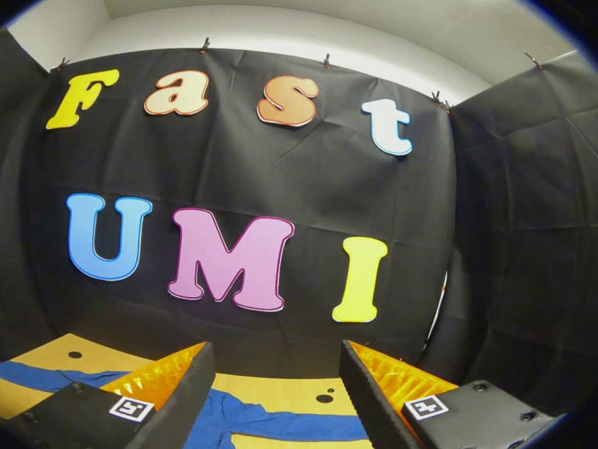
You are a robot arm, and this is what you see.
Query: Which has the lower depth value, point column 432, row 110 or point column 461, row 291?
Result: Point column 461, row 291.
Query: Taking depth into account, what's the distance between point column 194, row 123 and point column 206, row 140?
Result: About 95 mm.
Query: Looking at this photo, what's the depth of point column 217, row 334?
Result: About 706 mm.
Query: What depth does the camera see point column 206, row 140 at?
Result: About 749 mm.
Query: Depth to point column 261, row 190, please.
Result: About 766 mm.
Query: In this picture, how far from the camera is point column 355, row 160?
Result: About 835 mm.
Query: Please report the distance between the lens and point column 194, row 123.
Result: About 747 mm.
